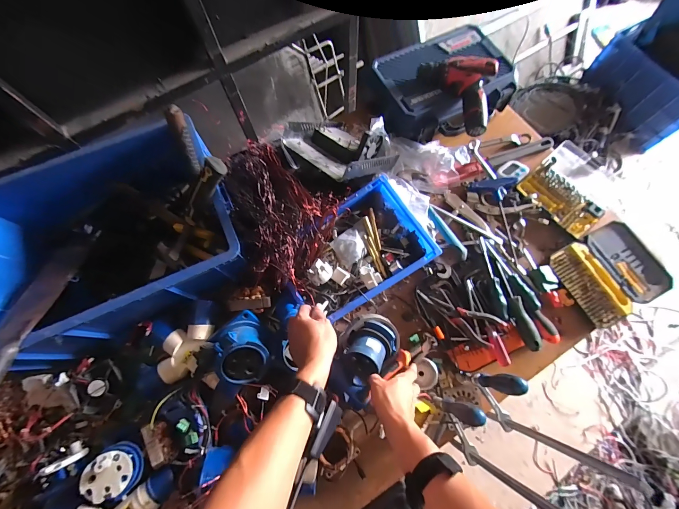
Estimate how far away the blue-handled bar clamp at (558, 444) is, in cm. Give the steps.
Opposite edges: (486, 398), (652, 494)
Real span ≈ 30.4 cm
Apparent span = √((652 - 486)² + (494 - 398)²) = 192 px
Focal length ≈ 290 px
Distance from the camera = focal length × real span / apparent span = 290 × 30.4 / 192 = 45.9 cm
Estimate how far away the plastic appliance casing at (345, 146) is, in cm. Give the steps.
Opposite edges: (286, 158), (397, 156)
Real span ≈ 25.5 cm
Apparent span = √((397 - 286)² + (158 - 156)²) = 111 px
Distance from the camera = focal length × real span / apparent span = 290 × 25.5 / 111 = 66.6 cm
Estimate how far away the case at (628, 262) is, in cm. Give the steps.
Opposite edges: (600, 226), (659, 296)
Real span ≈ 21.3 cm
Apparent span = √((659 - 600)² + (296 - 226)²) = 92 px
Distance from the camera = focal length × real span / apparent span = 290 × 21.3 / 92 = 67.1 cm
